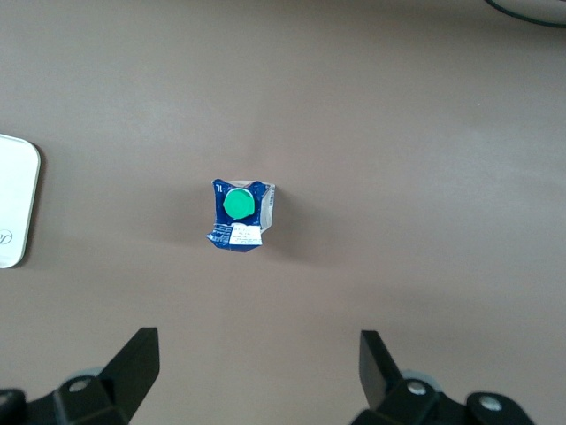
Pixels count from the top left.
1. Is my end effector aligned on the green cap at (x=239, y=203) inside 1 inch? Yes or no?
No.
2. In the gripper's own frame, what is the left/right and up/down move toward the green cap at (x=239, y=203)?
It's 0.038 meters left and 0.046 meters up in the gripper's frame.
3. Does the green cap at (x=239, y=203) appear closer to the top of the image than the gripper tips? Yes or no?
Yes.
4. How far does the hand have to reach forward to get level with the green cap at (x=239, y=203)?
0.220 meters from the fingertips.
